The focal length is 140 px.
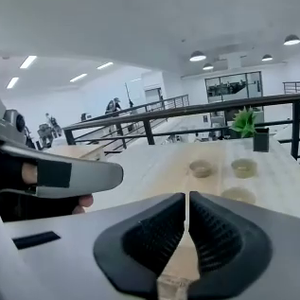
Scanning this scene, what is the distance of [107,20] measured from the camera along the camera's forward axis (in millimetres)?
2232

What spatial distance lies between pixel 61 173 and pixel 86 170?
0.062ft

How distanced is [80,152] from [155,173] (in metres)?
1.09

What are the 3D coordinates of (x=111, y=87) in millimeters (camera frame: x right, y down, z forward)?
(-1671, -2471, 5589)

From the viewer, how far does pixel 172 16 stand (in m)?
2.83

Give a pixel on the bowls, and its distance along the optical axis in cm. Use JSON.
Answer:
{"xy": [203, 170], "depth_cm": 66.9}

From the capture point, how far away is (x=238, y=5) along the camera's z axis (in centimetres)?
206.2

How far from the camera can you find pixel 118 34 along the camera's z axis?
8.563 ft

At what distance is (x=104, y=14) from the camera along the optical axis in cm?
210.7

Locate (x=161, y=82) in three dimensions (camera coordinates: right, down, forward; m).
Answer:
(0.378, -2.707, 5.413)

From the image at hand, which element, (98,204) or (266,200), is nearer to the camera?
(266,200)

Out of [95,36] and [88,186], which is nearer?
[88,186]

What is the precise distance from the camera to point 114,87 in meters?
5.57

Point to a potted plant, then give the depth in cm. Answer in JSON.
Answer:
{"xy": [245, 123], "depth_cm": 61.9}

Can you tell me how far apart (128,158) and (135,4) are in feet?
11.94

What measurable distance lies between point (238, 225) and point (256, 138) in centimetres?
79.4

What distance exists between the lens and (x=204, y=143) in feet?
3.22

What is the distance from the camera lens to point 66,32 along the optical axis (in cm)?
185.5

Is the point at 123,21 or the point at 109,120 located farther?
the point at 123,21
